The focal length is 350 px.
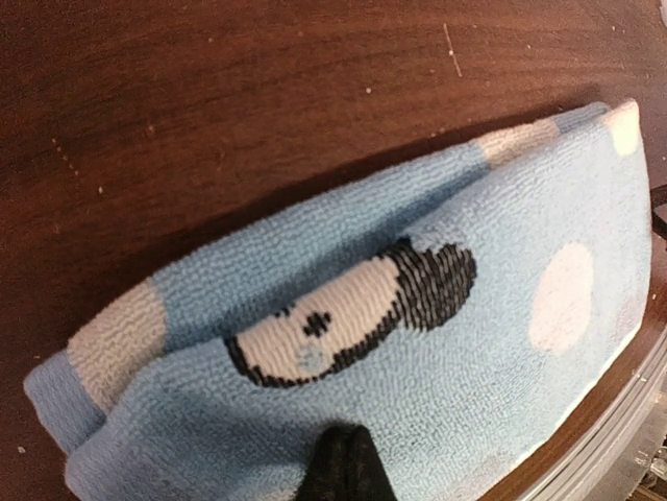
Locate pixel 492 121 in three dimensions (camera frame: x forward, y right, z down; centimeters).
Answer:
(10.4, 5.0, -4.6)

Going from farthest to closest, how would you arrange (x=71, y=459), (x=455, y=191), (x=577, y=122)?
1. (x=577, y=122)
2. (x=455, y=191)
3. (x=71, y=459)

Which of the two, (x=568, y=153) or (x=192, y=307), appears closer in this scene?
(x=192, y=307)

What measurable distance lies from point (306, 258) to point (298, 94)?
0.039 metres

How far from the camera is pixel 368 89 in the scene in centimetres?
8.4

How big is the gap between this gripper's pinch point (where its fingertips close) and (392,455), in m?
0.015

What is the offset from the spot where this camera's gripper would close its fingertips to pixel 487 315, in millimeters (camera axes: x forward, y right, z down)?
(3, 41, -37)

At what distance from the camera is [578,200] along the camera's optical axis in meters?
0.107

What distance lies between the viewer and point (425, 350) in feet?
0.287

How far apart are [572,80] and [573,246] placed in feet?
0.262

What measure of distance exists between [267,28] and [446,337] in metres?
0.091

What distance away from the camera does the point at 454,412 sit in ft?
0.331

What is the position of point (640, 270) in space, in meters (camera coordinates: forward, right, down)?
(0.151, 0.170, 0.006)

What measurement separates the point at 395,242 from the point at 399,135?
3.3 cm

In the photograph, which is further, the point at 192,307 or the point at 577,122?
the point at 577,122

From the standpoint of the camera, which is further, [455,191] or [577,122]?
[577,122]

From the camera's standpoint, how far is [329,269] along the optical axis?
0.254 feet

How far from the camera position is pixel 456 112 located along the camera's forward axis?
0.318 ft

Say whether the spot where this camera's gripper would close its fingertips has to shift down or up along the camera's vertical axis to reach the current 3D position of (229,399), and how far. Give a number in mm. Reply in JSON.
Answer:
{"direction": "up", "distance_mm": 25}

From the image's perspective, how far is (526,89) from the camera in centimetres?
10.9

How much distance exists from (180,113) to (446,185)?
67 millimetres

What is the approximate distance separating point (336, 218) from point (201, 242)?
31 mm

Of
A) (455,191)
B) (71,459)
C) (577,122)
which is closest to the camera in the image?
(71,459)

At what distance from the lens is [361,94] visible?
84 millimetres

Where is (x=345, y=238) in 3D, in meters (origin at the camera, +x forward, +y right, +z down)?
(0.078, 0.001, -0.005)

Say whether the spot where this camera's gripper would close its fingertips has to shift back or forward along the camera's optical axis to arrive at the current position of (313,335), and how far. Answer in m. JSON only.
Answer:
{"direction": "back", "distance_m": 0.027}

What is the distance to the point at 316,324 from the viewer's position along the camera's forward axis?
0.067m
